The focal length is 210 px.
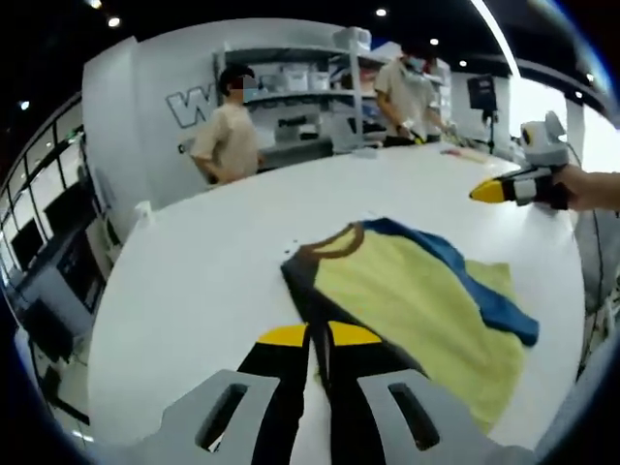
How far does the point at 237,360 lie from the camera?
0.685 feet

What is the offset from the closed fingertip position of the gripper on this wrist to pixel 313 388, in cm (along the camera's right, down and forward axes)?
(0.0, 11.8, 5.4)

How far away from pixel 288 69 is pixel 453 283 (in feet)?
9.68

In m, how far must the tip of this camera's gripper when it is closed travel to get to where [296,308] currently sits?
0.16

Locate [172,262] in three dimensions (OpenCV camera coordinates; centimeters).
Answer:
(-32.3, 6.4, 38.4)

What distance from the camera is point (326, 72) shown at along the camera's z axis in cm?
233.2

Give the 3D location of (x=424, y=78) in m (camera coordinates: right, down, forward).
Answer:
(0.934, -1.320, 1.195)

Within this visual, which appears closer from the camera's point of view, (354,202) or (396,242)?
(396,242)

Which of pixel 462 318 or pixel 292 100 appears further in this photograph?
pixel 292 100

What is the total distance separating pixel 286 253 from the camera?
384 millimetres

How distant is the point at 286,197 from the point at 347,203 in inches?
7.46

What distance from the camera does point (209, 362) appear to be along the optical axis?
7.99 inches

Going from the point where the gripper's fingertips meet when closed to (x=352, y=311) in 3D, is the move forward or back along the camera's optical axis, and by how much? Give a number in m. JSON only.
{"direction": "forward", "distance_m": 0.134}

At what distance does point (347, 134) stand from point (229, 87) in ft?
4.91

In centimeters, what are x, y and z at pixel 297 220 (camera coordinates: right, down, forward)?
(-4.1, -3.2, 48.5)

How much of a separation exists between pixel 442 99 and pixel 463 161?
3.45 m

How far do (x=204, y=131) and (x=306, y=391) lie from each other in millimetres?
1326

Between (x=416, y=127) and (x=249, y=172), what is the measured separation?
1.26 meters

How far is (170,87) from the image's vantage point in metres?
1.45

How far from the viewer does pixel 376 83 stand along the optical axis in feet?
4.18

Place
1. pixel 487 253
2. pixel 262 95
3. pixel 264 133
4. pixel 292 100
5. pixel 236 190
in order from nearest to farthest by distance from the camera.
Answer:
pixel 487 253 < pixel 236 190 < pixel 262 95 < pixel 264 133 < pixel 292 100

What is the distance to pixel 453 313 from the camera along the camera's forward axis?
22.3 cm

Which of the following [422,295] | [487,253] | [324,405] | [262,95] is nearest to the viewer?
[324,405]

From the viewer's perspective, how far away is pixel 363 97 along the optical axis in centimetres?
230.8

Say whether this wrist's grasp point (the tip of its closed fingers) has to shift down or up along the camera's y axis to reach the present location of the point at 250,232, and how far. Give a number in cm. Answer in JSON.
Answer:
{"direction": "up", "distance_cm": 5.5}

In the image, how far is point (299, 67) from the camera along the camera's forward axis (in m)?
2.13

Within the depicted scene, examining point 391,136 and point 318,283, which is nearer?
point 318,283
